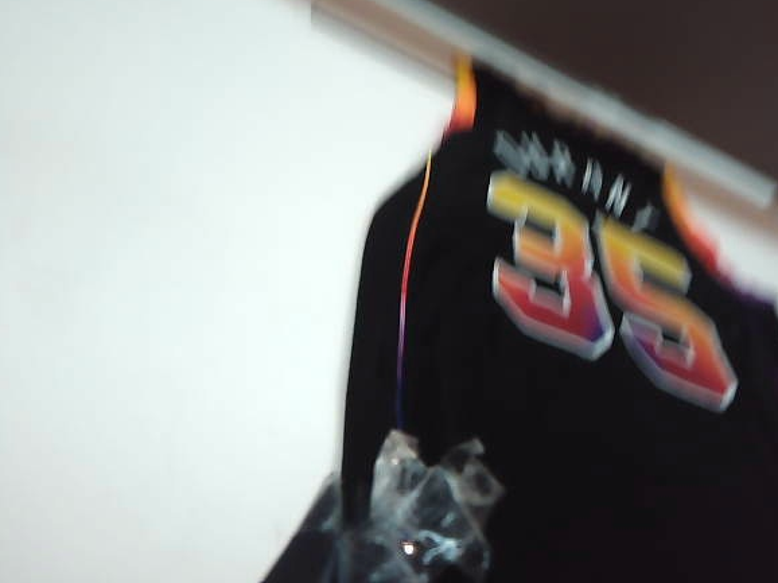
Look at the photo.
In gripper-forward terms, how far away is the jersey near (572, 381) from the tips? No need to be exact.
Approximately 23 cm.
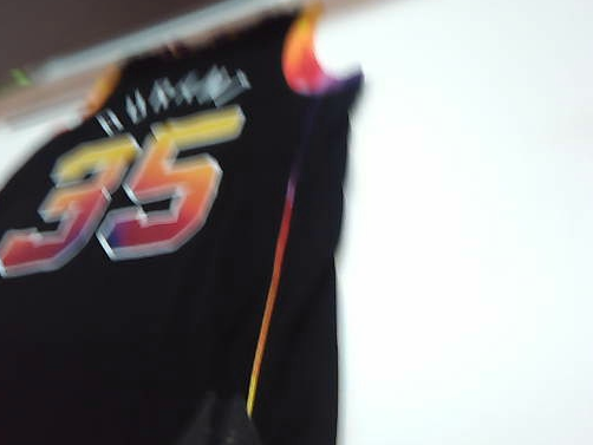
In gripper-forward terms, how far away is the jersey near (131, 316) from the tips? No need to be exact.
Approximately 21 cm.
